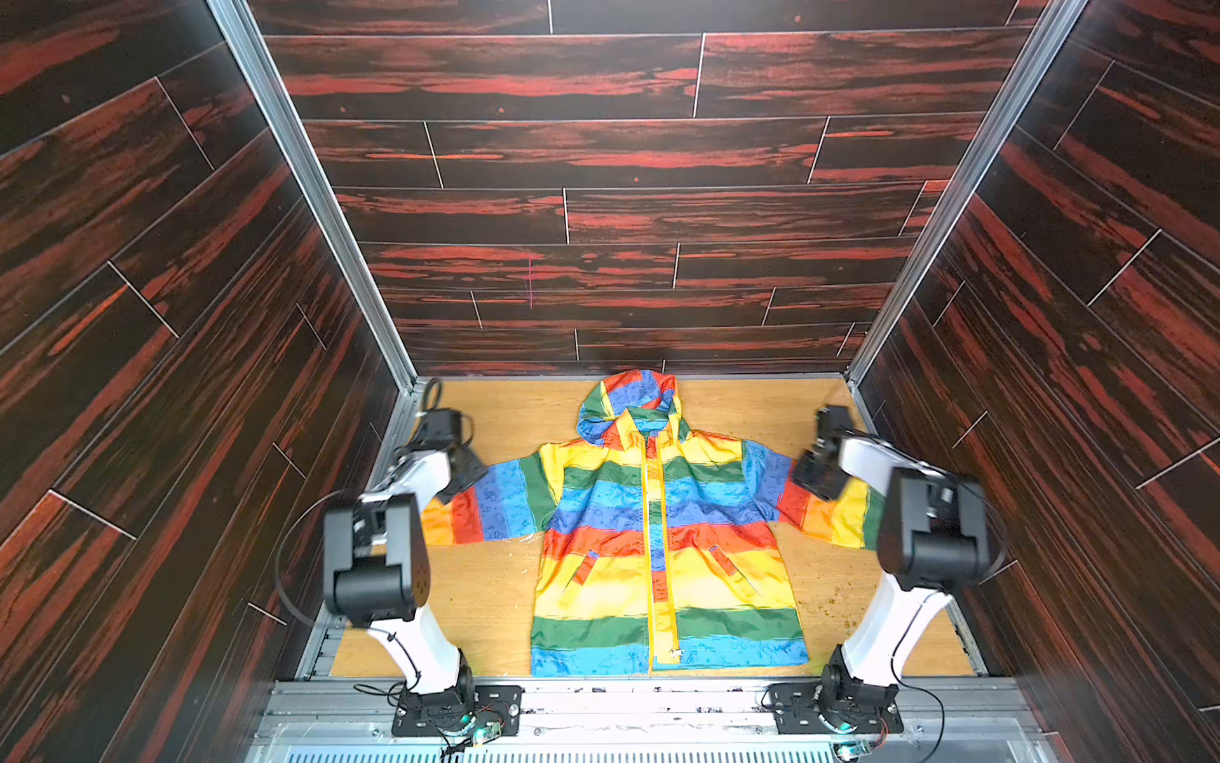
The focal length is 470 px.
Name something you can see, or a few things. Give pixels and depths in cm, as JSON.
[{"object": "aluminium front rail", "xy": [1009, 721], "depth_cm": 74.6}]
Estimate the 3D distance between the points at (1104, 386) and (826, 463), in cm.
36.1
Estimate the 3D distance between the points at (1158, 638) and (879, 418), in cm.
65.6
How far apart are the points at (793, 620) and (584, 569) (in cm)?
39.3
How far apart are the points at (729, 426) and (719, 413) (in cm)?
4.4
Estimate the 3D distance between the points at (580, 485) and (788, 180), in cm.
71.9
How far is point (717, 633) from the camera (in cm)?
81.7
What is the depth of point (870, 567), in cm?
91.1
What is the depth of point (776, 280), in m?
1.02
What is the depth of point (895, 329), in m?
1.10
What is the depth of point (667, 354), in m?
1.21
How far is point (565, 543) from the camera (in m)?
0.93
